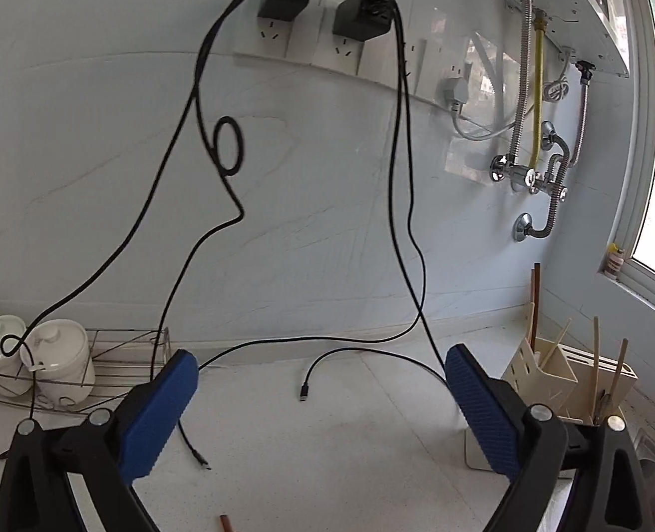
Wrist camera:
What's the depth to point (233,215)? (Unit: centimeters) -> Approx. 33.9 cm.
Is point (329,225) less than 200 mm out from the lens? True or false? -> False.
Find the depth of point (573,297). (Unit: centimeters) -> Approx. 59.9 cm.
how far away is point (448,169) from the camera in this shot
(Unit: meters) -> Approx. 0.420 m.
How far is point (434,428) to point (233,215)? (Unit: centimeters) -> Approx. 38.1 cm.
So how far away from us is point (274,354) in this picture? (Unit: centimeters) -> Approx. 43.7 cm.
